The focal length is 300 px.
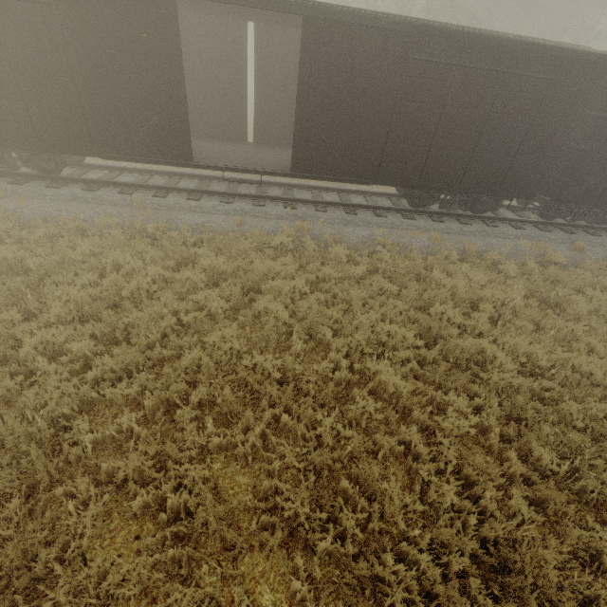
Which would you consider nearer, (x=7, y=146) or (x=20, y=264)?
(x=20, y=264)

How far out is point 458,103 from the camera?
8102mm

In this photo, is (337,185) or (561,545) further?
(337,185)

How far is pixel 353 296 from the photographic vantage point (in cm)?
717

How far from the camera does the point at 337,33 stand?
7.06 m

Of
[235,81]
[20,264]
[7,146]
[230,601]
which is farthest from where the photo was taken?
[235,81]

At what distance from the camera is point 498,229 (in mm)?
10664

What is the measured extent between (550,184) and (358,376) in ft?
34.5

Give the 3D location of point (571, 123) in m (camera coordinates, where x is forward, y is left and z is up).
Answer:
(8.56, -7.56, 5.07)

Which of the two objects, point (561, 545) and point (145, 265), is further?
point (145, 265)

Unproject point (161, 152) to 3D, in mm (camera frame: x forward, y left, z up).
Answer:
(8375, 3913, 4174)

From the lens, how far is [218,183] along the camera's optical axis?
36.8 feet

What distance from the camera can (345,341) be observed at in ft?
19.6

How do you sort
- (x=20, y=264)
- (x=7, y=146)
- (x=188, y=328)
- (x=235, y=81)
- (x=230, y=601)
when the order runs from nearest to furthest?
(x=230, y=601) → (x=188, y=328) → (x=20, y=264) → (x=7, y=146) → (x=235, y=81)

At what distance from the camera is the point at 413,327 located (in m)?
6.45

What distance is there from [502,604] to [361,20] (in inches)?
403

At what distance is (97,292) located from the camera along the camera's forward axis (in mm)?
6020

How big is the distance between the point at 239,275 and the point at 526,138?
29.8 ft

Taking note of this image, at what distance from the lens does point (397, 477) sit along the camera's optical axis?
433 cm

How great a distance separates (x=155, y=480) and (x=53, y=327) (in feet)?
11.9

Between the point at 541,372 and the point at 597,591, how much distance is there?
360 cm

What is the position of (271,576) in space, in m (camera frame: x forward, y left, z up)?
(3.35, 0.35, -3.01)

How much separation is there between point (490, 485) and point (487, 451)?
881 mm
